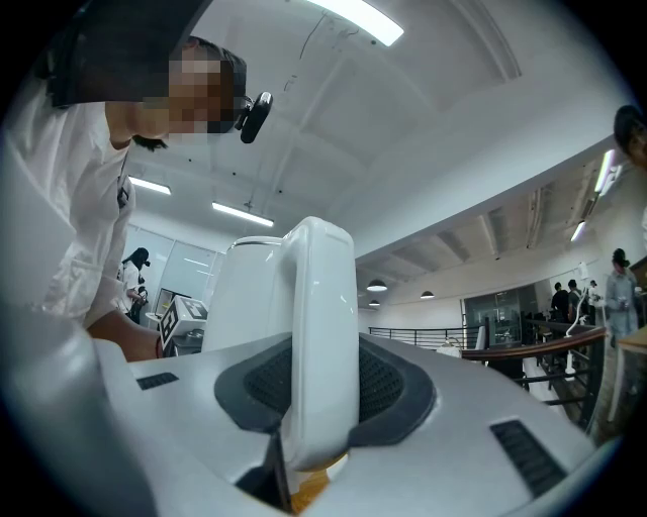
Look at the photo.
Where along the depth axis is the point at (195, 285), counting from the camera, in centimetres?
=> Its depth is about 290 cm.
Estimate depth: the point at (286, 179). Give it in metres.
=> I'd estimate 3.00 m.
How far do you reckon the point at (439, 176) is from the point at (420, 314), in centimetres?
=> 655 cm
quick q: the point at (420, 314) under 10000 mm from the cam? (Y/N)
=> Y
